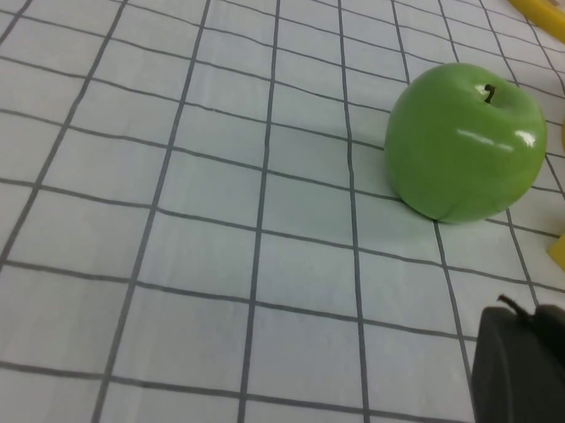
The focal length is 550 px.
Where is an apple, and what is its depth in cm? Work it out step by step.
Location: (465, 142)
Edges: (392, 111), (533, 181)
Size in pixels = sqrt((533 - 392)**2 + (181 - 111)**2) = 157 px
True size ~ 7.6 cm
Depth = focal length * true size / size in pixels = 550 * 7.6 / 157 = 26.6 cm
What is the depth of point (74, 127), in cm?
26.4
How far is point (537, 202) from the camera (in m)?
0.337
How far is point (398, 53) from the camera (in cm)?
41.2
